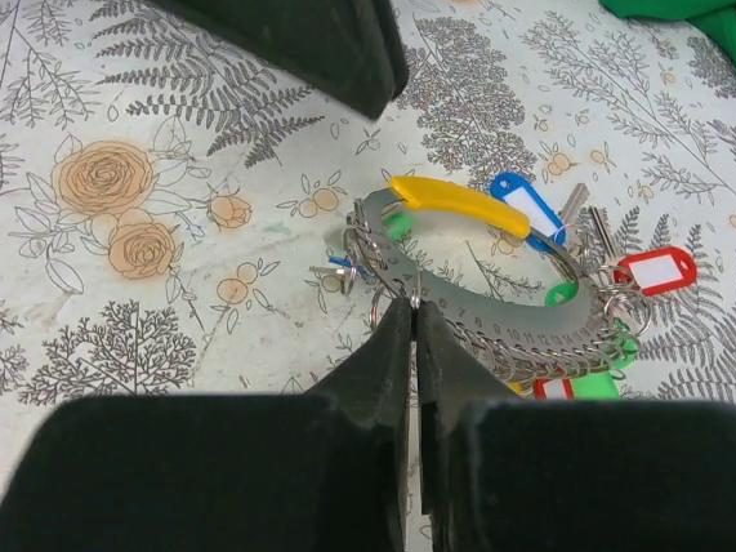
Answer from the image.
**Question:** left or right: which way does the red tag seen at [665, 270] go to reach the blue-tagged key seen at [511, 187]?
[A] right [B] left
**Answer:** [B] left

**Question:** Which way in the image, up or down, should the robot move the red tag to put it at the blue-tagged key?
[A] down [B] up
**Answer:** [B] up

**Question:** Can you tell me if the red tag is too wide for a gripper that opens to 0.35 in?
[A] Yes [B] No
**Answer:** [A] Yes

